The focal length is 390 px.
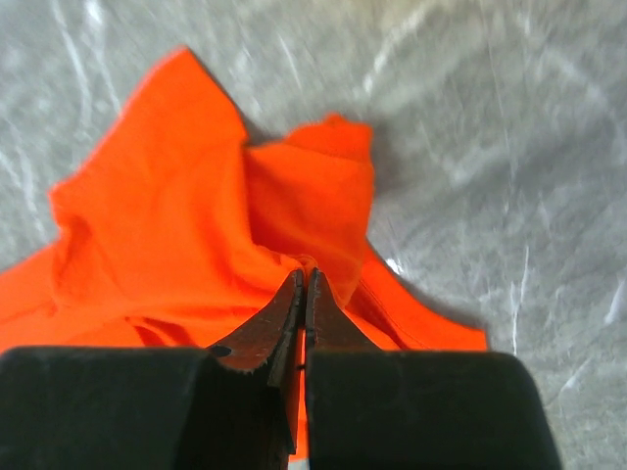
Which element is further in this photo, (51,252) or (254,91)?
(51,252)

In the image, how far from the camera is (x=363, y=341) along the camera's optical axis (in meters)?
0.082

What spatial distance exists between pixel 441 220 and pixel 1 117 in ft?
1.033

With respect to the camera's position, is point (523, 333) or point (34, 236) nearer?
point (523, 333)

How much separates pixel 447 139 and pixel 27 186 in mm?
302

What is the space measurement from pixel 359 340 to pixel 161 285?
0.194m

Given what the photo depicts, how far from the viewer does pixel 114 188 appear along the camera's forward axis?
0.257m

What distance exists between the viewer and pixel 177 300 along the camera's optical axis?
0.779ft

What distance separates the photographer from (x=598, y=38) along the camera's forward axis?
0.167 m

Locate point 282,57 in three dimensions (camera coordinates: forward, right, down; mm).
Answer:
(208, -21, -95)

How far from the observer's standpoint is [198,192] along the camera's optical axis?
0.234 meters

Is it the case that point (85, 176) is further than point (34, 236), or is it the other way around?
point (34, 236)

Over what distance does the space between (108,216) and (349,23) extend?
7.81 inches

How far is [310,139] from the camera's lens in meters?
0.209

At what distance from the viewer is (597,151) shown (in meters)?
0.179

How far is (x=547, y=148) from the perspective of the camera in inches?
7.25

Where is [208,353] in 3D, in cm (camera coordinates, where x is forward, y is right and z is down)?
(3.5, -1.0, 1.1)

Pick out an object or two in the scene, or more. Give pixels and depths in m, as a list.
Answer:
- sleeve (294, 211): 0.215 m
